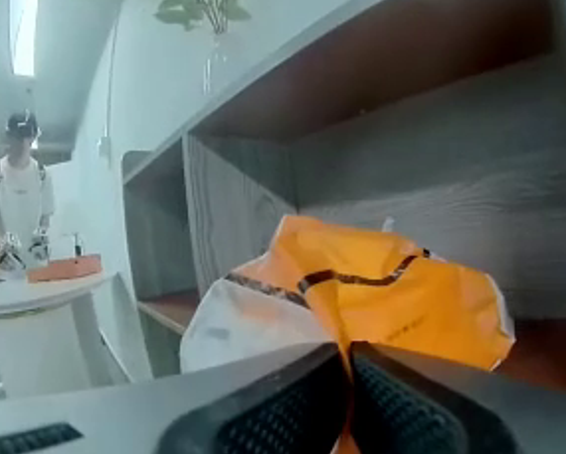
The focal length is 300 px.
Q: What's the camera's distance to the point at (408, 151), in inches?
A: Estimated at 9.7 in.
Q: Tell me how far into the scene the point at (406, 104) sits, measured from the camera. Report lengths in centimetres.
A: 23.9 cm.
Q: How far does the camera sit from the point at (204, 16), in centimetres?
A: Around 33.4 cm.
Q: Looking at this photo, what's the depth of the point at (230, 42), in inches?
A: Roughly 13.1 in from the viewpoint.
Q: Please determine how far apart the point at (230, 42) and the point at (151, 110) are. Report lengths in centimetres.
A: 65.4 cm or so.
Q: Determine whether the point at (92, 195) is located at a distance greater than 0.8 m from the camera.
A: Yes.
